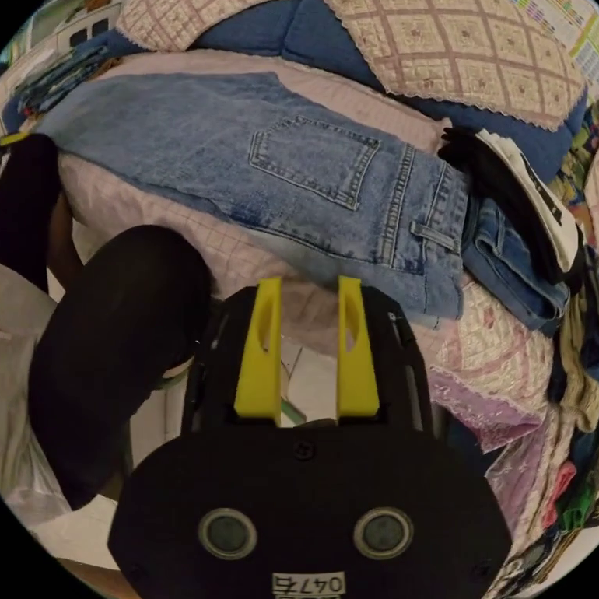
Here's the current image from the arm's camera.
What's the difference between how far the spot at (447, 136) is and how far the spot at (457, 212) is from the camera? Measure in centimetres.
around 9.2 cm

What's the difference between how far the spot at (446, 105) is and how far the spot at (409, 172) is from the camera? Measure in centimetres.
around 16.7 cm

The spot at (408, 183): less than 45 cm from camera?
yes

